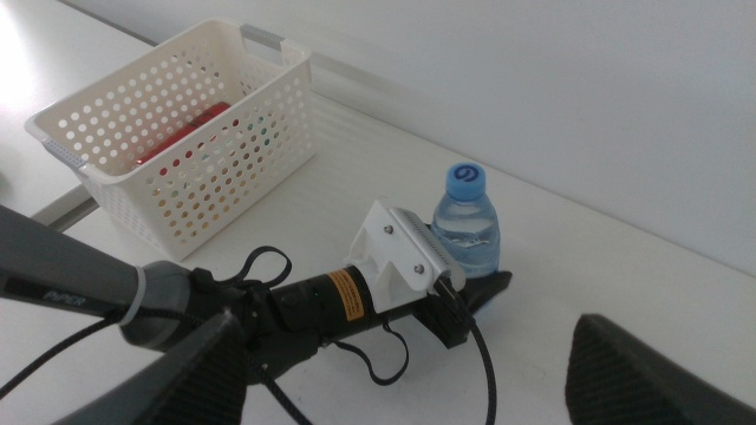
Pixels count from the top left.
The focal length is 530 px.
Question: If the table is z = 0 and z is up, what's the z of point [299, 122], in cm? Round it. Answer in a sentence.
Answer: It's 7 cm up.

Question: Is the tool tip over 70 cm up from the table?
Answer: No

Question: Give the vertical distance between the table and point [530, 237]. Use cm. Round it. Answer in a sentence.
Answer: It's 0 cm up.

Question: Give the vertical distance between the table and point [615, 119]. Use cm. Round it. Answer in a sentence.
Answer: It's 12 cm up.

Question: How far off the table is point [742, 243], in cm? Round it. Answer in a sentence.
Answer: Its height is 3 cm.

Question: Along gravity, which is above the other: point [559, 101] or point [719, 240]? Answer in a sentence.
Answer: It's point [559, 101].

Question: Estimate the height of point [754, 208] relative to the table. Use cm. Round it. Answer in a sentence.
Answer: Its height is 8 cm.

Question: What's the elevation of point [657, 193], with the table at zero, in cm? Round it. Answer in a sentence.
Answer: It's 5 cm up.

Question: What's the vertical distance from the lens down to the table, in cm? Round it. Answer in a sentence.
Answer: It's 45 cm up.

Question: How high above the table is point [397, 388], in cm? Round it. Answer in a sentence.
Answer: It's 0 cm up.

